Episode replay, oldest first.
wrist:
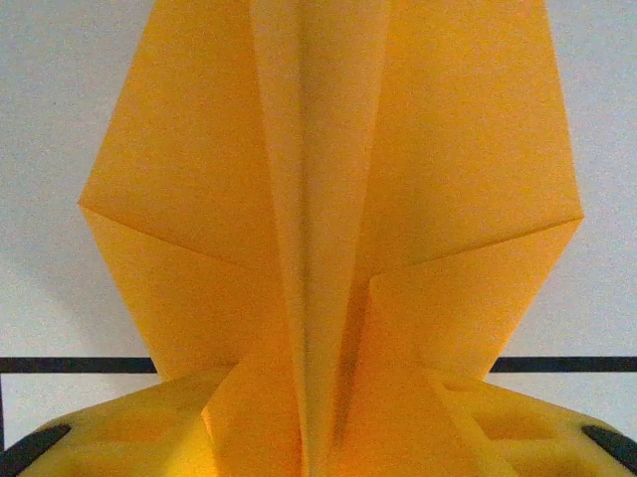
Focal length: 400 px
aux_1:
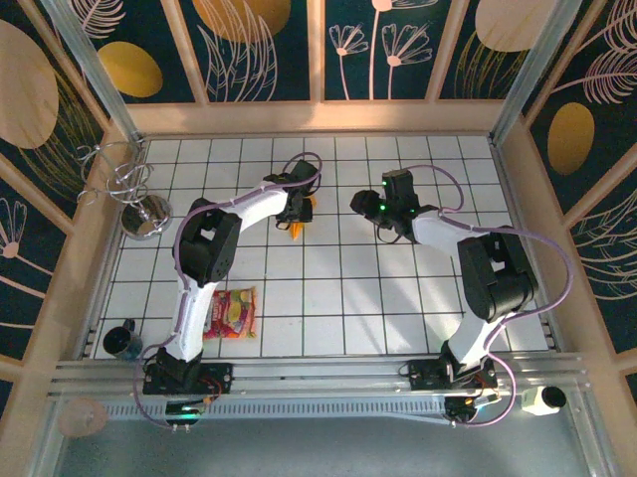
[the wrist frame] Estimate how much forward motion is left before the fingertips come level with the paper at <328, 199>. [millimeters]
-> 9 mm
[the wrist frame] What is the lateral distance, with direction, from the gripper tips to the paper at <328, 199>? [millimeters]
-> 1 mm to the right
